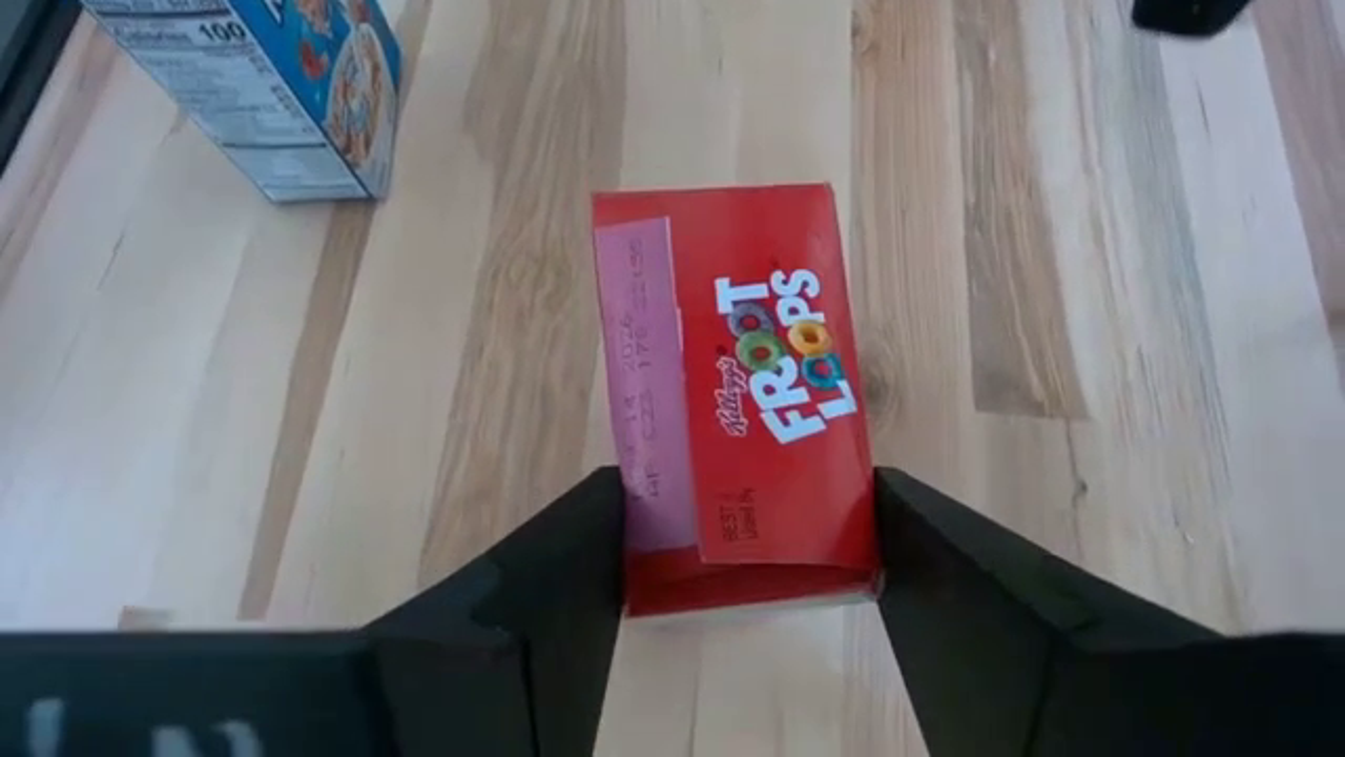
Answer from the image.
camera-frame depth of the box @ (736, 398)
10.6 cm
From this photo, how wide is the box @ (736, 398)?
3.9 cm
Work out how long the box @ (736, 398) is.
6.9 cm
